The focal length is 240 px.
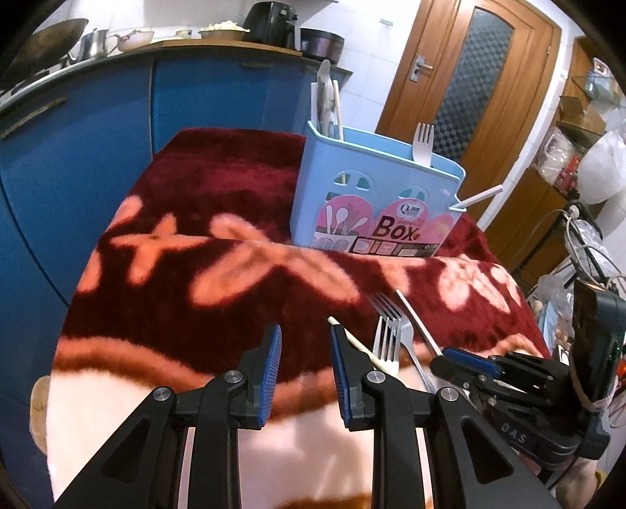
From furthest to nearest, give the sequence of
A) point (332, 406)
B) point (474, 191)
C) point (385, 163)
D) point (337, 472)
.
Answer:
point (474, 191)
point (385, 163)
point (332, 406)
point (337, 472)

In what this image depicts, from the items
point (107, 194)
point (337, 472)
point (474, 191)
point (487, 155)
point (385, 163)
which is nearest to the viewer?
point (337, 472)

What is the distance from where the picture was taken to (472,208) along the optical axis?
1271mm

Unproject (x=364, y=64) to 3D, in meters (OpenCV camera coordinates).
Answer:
(0.337, -1.210, 1.034)

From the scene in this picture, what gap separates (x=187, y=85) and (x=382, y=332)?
0.659 meters

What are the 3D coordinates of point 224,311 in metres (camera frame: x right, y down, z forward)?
(-0.060, 0.032, 0.167)

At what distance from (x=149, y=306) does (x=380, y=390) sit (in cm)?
16.5

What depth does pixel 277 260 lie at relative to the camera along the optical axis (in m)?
0.210

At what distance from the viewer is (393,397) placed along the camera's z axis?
66mm

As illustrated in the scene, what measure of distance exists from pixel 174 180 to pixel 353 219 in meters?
0.226

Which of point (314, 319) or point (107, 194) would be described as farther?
point (107, 194)

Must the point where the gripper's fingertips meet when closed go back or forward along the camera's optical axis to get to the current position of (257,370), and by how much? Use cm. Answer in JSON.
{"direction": "back", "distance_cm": 4.7}

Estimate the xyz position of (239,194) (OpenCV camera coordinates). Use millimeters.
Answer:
(-80, -86, 266)

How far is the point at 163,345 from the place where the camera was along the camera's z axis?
5.43 inches

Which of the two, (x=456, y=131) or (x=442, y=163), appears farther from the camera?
(x=456, y=131)

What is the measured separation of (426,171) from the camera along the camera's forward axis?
7.08 inches

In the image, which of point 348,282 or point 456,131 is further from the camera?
point 456,131

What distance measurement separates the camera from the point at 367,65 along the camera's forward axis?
3.383ft

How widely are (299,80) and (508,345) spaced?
3.628 feet

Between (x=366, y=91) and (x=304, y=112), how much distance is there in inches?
19.84

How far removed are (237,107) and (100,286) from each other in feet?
2.331

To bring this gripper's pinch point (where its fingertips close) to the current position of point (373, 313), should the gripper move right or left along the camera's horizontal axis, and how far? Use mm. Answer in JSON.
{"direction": "right", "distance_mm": 55}

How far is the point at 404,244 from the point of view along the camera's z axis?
0.813 ft

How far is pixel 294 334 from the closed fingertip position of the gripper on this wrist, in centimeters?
4.1

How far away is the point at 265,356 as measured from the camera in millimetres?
92

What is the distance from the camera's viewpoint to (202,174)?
280mm

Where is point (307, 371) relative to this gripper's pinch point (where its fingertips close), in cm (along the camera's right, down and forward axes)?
(0.0, 3.5, 2.2)
